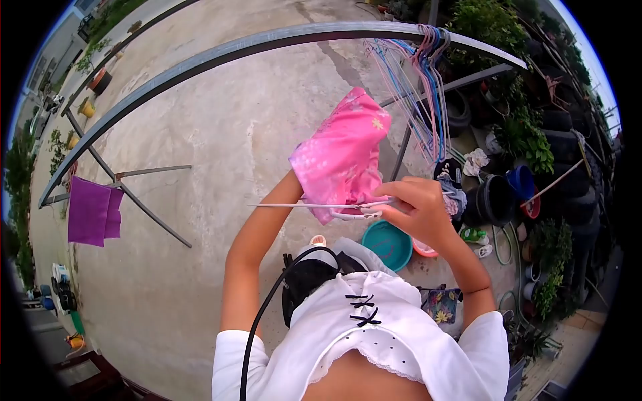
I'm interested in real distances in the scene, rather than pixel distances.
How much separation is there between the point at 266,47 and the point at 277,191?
0.750 feet

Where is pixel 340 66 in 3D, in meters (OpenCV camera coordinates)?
(0.237, -1.356, 1.791)

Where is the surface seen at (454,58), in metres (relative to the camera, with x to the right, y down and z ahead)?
(1.211, -1.232, 1.180)

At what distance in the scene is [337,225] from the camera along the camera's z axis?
1424 millimetres

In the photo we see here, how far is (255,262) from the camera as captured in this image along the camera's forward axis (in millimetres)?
303

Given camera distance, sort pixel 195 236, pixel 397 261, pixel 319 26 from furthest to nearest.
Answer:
pixel 195 236
pixel 397 261
pixel 319 26

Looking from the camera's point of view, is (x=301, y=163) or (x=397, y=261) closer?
(x=301, y=163)

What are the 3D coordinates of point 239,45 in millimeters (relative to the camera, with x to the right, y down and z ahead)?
(-108, -214, 215)

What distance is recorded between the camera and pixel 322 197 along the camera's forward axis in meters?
0.316

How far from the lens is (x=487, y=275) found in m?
0.251

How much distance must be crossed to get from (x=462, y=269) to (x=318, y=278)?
32.7 centimetres

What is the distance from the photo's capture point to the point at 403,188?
0.700 feet

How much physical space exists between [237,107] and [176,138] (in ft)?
2.367

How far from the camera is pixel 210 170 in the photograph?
1.510 m

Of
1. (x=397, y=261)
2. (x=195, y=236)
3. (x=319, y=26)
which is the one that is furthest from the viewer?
(x=195, y=236)

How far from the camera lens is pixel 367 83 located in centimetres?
168.6

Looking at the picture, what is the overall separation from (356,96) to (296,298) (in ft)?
1.457

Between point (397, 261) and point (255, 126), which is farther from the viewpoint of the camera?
point (255, 126)

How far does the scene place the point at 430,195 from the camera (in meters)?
0.200

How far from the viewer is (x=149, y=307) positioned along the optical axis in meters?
1.254

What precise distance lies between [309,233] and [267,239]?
1097mm

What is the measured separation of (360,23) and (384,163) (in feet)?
4.555
